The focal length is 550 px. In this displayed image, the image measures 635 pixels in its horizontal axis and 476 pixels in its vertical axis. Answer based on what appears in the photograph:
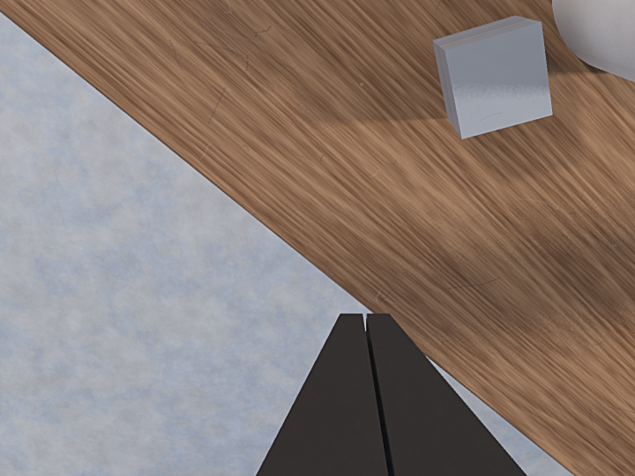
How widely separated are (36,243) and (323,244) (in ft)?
4.01

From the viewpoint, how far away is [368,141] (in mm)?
260

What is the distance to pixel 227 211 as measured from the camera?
1.24 metres

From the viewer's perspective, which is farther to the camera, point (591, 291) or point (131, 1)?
point (591, 291)

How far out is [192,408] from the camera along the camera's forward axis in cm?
150.5

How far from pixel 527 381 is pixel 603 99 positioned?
0.16m

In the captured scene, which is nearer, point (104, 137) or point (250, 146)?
point (250, 146)

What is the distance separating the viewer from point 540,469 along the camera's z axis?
1534mm

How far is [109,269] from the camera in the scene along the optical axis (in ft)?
4.34

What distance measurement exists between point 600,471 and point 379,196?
235 mm

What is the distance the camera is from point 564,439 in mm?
335

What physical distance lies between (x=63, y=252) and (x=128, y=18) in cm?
119.9

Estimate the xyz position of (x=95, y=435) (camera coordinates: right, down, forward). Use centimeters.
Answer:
(-63.8, 56.7, 156.9)

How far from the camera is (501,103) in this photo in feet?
0.70

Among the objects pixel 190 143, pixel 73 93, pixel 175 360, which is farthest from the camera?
pixel 175 360

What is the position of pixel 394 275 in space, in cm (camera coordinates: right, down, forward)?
(4.1, 2.0, 29.1)

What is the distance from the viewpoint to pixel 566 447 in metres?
0.34
